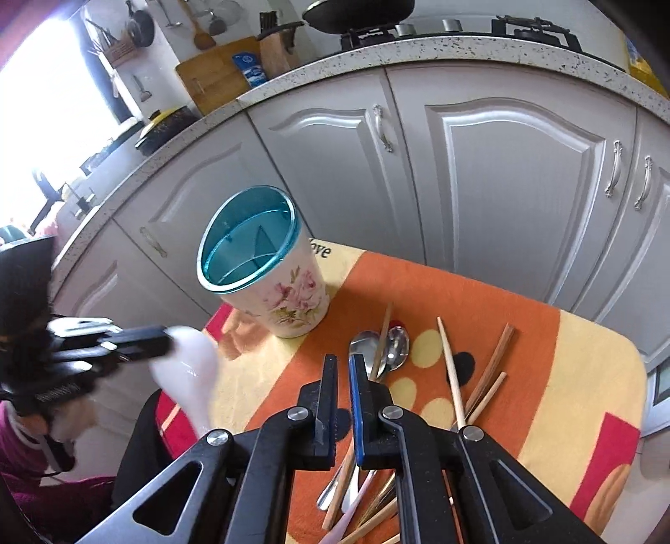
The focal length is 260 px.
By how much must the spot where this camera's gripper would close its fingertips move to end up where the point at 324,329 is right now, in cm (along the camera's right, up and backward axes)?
(-1.6, -0.1, -17.0)

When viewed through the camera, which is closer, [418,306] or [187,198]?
[418,306]

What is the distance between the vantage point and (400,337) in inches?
9.66

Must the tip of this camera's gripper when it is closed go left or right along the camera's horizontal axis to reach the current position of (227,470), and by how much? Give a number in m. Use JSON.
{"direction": "left", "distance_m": 0.033}

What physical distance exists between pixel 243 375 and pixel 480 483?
0.982ft

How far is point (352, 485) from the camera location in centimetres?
18.5

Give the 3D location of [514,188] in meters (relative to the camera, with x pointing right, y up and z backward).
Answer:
(0.329, 0.202, -0.365)

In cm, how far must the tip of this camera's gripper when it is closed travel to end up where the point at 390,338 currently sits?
12.8

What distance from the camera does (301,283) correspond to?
0.817ft

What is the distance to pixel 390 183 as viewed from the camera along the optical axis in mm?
553

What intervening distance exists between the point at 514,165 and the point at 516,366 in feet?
1.161

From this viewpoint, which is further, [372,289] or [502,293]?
[372,289]

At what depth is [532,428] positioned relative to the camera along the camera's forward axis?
15.6cm

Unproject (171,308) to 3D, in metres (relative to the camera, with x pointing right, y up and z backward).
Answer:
(-0.467, -0.032, -0.623)

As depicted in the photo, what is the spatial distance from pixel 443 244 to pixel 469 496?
64.4 centimetres

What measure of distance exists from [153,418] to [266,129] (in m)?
0.747

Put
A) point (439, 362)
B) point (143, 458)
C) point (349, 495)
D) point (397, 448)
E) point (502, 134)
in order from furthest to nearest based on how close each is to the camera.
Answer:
1. point (502, 134)
2. point (143, 458)
3. point (439, 362)
4. point (349, 495)
5. point (397, 448)

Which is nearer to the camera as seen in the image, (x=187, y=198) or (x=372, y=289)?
(x=372, y=289)

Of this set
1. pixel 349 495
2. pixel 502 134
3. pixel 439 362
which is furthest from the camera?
pixel 502 134

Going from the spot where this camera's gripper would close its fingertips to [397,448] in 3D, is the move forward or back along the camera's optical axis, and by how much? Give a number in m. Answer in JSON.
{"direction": "back", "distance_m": 0.063}

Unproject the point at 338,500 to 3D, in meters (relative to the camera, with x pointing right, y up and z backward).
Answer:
(0.001, -0.181, -0.177)

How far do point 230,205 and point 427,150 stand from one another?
0.383 meters

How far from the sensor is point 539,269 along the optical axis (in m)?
0.458

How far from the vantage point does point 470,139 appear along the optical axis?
34.9 centimetres

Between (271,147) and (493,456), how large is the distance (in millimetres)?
825

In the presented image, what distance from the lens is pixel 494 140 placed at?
32.0 cm

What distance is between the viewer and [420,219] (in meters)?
0.597
